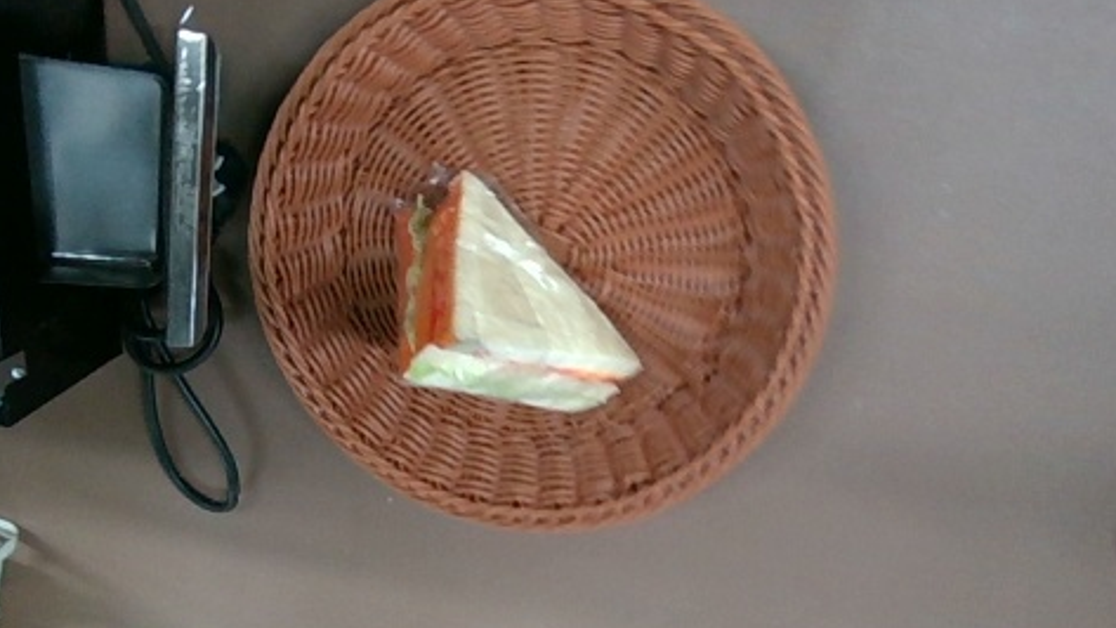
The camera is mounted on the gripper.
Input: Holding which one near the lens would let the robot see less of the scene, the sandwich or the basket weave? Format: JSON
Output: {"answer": "the basket weave"}
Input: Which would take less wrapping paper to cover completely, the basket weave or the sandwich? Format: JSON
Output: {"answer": "the sandwich"}
